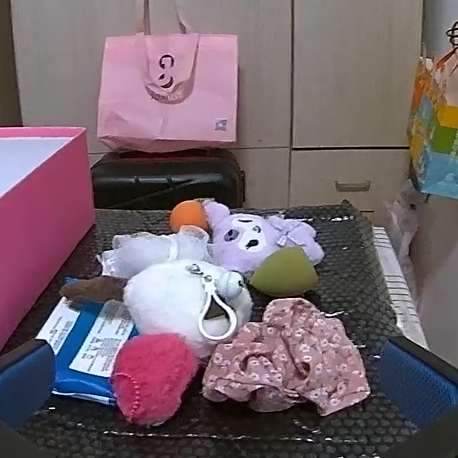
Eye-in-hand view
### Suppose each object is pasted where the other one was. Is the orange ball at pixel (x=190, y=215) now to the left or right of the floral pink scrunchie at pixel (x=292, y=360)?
right

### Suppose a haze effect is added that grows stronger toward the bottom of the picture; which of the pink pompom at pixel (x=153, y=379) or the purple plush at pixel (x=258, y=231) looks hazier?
the pink pompom

